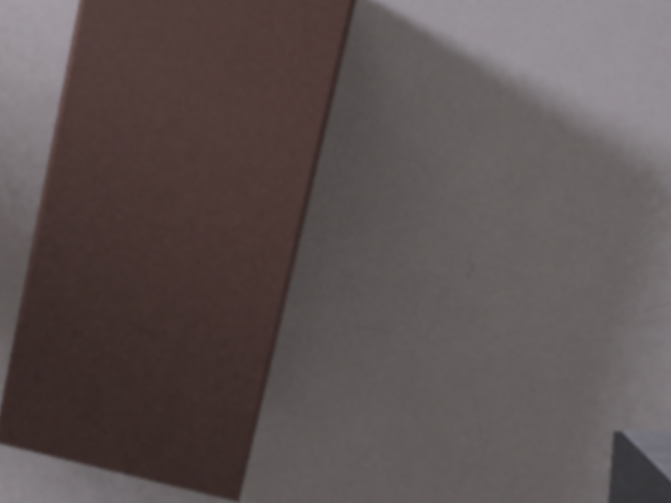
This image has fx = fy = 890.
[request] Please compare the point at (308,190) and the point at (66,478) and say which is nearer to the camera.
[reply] the point at (308,190)
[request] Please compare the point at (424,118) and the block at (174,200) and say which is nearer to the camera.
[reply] the block at (174,200)
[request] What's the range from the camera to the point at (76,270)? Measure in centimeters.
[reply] around 20.0 cm
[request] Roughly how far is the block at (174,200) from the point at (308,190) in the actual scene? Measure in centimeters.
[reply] around 3.0 cm
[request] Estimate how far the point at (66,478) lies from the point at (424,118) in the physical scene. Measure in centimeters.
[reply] around 14.9 cm
